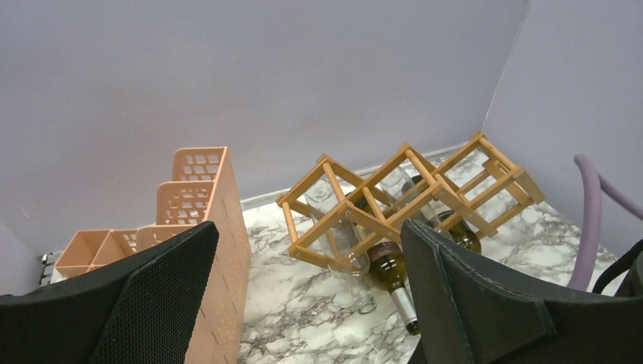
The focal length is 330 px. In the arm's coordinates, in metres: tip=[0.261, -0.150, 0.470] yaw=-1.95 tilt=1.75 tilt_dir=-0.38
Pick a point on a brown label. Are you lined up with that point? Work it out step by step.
Brown label: at (387, 248)
Where the gripper would land if lowered straight down: below the picture
Offset right in the picture ~ 0.127 m
Offset up in the picture ~ 0.263 m
Picture right, in the arm's axes = (cos(yaw), sin(yaw)) = (cos(-1.95), sin(-1.95)) = (-0.370, -0.929)
Picture up, in the arm's axes = (-sin(yaw), cos(yaw)) = (0.929, -0.370)
Move = offset right * picture right + offset up * picture up = 0.127 * (-0.370, -0.929) + 0.263 * (0.929, -0.370) = (0.197, -0.215) m
New position = tip + move = (0.261, -0.150) + (0.197, -0.215) = (0.458, -0.365) m
Length of the move = sqrt(0.197**2 + (-0.215)**2) = 0.292 m
Lined up (within 0.02 m)? 0.292 >= 0.02, so no
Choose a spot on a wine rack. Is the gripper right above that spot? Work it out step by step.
Wine rack: at (436, 187)
Where the gripper would land if lowered straight down: below the picture
Offset right in the picture ~ 0.188 m
Offset up in the picture ~ 0.280 m
Picture right, in the arm's axes = (cos(yaw), sin(yaw)) = (cos(-1.95), sin(-1.95)) = (-0.370, -0.929)
Picture up, in the arm's axes = (-sin(yaw), cos(yaw)) = (0.929, -0.370)
Move = offset right * picture right + offset up * picture up = 0.188 * (-0.370, -0.929) + 0.280 * (0.929, -0.370) = (0.191, -0.278) m
New position = tip + move = (0.261, -0.150) + (0.191, -0.278) = (0.452, -0.428) m
Length of the move = sqrt(0.191**2 + (-0.278)**2) = 0.337 m
Lined up (within 0.02 m)? 0.337 >= 0.02, so no
